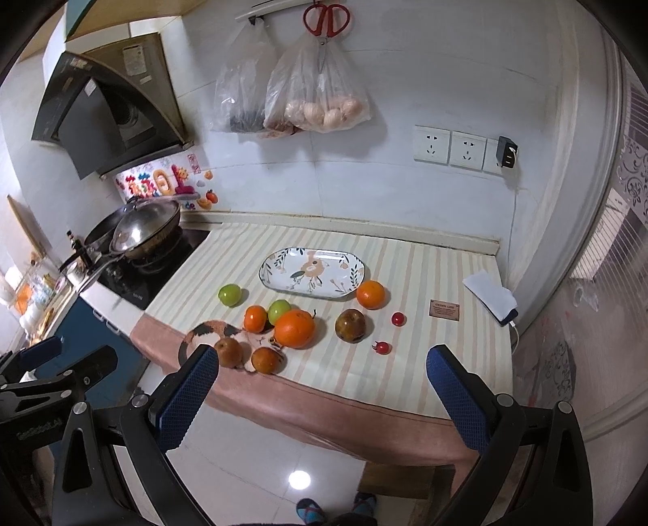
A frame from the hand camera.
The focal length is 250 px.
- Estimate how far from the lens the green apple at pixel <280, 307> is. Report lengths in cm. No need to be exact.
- Somewhere near 55 cm.
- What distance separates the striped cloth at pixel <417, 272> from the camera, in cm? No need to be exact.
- Estimated at 63 cm.
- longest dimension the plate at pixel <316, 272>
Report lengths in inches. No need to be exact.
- 11 in or so.
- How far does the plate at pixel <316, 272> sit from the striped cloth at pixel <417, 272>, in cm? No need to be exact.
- That's roughly 27 cm.
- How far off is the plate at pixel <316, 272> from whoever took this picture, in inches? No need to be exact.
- I'd estimate 26 in.
